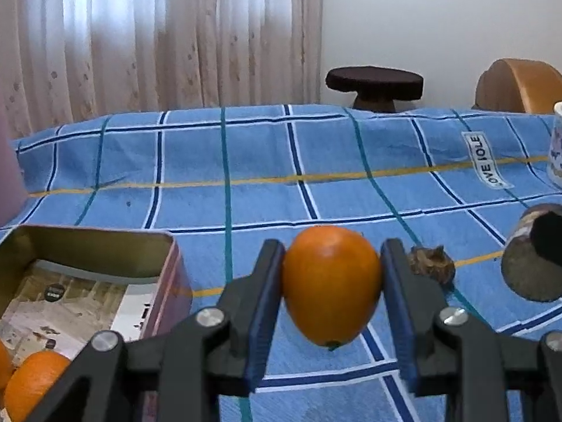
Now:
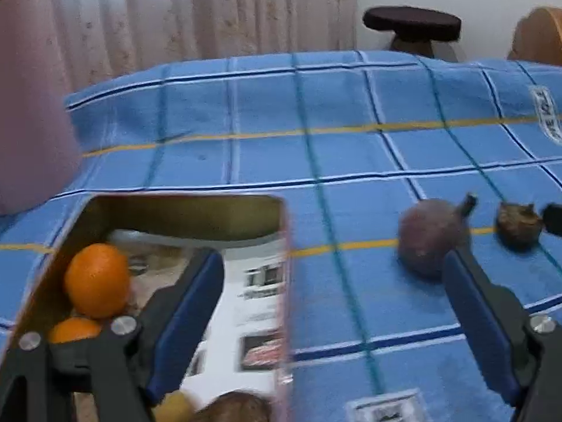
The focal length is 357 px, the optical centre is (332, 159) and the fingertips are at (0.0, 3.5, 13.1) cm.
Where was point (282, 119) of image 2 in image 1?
[205, 170]
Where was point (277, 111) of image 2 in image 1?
[202, 162]
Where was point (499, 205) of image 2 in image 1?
[410, 249]
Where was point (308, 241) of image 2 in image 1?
[207, 283]
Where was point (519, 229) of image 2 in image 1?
[427, 273]
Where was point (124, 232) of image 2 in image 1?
[46, 263]
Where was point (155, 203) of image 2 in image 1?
[71, 237]
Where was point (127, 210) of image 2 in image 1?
[53, 244]
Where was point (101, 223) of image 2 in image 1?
[29, 254]
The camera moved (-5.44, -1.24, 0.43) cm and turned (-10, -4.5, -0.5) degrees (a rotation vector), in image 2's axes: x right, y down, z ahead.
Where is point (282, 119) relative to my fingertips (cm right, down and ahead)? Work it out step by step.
In image 1: (205, 170)
Lens distortion: too large to triangulate
Depth by eye: about 37.3 cm
Right of the camera = (x - centre x) * depth / focal length = (282 - 332) * 37.3 / 357 = -5.2 cm
Down from the camera = (y - centre y) * depth / focal length = (119 - 159) * 37.3 / 357 = -4.2 cm
Offset = (right, down, depth) - fingertips = (-5.2, -4.2, 37.3) - (0.0, 3.5, 13.1) = (-5.2, -7.7, 24.2) cm
Between the fingers? no
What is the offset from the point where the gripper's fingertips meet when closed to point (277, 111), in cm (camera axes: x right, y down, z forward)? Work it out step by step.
In image 1: (202, 162)
Lens distortion: too large to triangulate
Depth by eye: about 37.6 cm
Right of the camera = (x - centre x) * depth / focal length = (277 - 332) * 37.6 / 357 = -5.8 cm
Down from the camera = (y - centre y) * depth / focal length = (111 - 159) * 37.6 / 357 = -5.1 cm
Offset = (right, down, depth) - fingertips = (-5.8, -5.1, 37.6) - (0.0, 3.5, 13.1) = (-5.8, -8.6, 24.5) cm
Between the fingers? no
